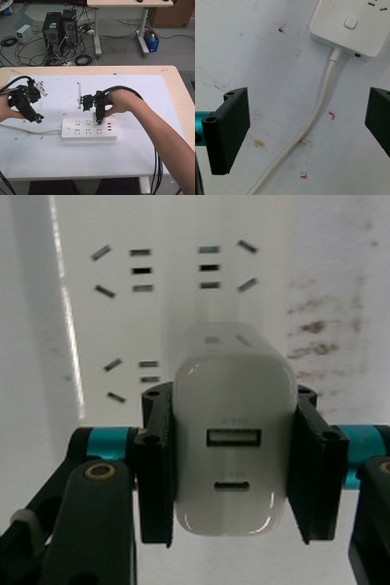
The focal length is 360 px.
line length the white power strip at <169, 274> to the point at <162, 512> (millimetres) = 87
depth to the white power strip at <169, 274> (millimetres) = 133
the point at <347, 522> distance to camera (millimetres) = 207
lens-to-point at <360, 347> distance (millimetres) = 177
